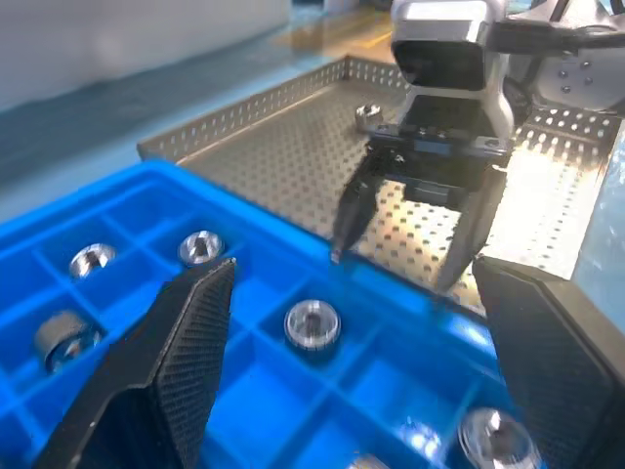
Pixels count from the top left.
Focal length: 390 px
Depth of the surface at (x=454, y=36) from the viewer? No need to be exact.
156 millimetres
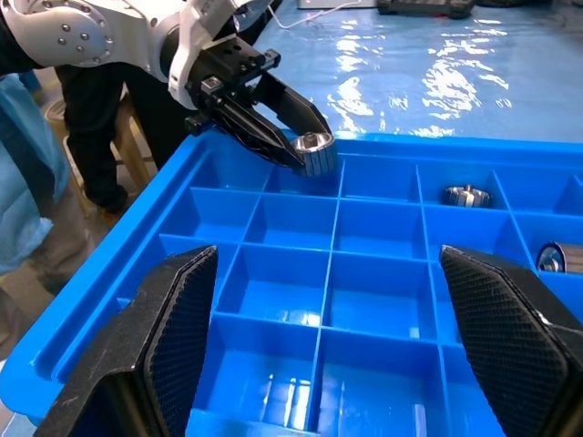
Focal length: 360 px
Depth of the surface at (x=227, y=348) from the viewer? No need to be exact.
196 millimetres
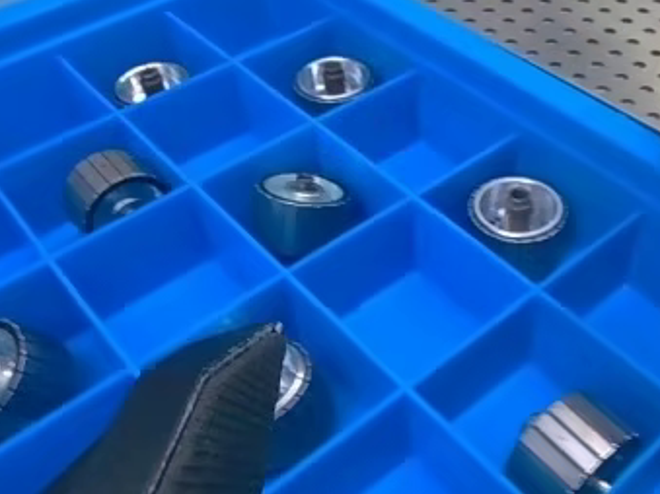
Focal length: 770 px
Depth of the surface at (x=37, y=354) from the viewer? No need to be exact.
241 millimetres
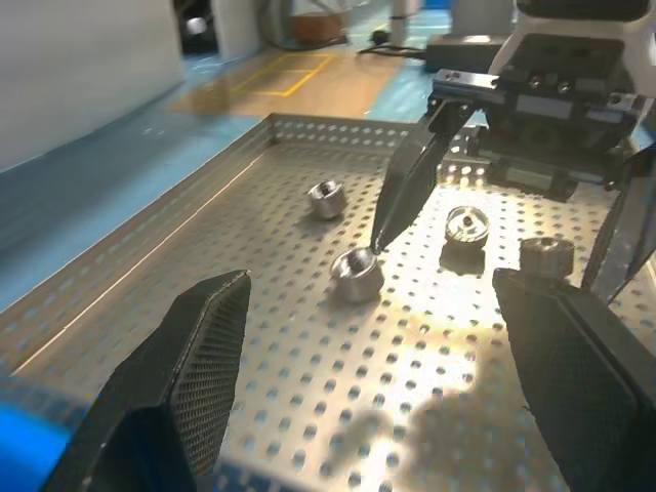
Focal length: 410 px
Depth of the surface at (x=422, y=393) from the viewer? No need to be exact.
224 millimetres
